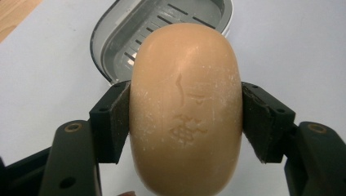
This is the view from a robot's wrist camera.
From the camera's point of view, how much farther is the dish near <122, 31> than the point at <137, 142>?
Approximately 8.8 cm.
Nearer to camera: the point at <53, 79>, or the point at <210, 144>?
The point at <210, 144>.
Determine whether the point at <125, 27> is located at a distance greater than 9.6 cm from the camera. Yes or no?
Yes.
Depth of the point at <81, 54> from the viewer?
Approximately 19.8 cm.
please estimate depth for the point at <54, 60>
Approximately 19.7 cm.
